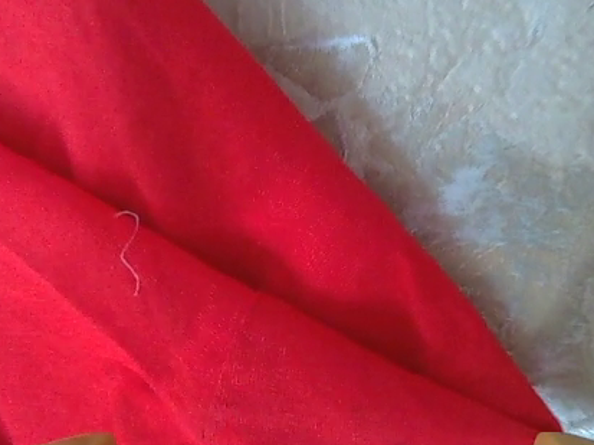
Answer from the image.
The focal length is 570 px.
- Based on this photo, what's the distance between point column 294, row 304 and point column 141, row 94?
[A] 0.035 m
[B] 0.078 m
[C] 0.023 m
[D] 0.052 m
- D
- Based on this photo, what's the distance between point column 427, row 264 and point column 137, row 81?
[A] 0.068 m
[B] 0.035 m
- A
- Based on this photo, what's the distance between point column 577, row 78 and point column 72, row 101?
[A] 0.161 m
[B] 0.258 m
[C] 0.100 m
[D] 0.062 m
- C
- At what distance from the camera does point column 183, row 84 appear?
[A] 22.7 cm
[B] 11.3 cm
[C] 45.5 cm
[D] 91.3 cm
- B
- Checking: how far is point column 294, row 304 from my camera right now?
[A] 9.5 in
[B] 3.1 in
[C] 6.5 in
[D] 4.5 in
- D
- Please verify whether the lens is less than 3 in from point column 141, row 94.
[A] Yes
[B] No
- B
